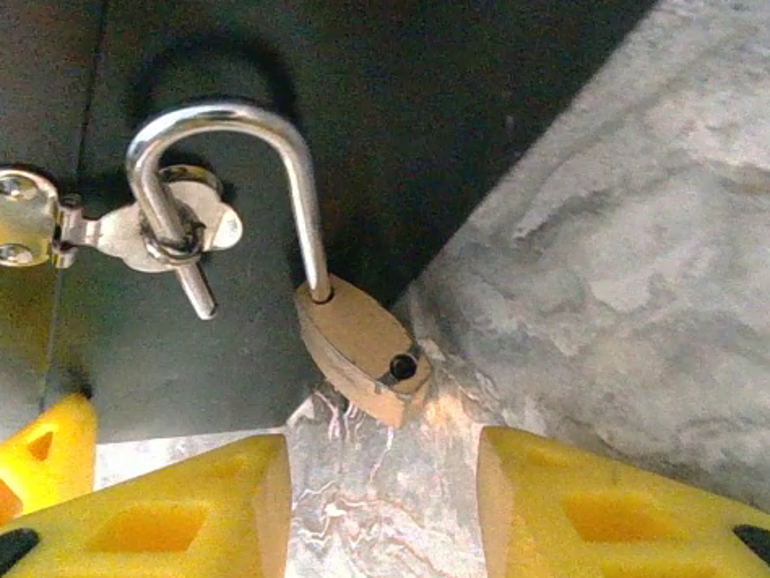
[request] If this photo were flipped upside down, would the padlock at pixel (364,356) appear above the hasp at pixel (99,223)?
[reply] Yes.
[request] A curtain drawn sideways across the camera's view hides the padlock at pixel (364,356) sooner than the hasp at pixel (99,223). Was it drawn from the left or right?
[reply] Right.
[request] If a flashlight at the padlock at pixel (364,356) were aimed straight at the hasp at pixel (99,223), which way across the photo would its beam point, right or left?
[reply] Left.
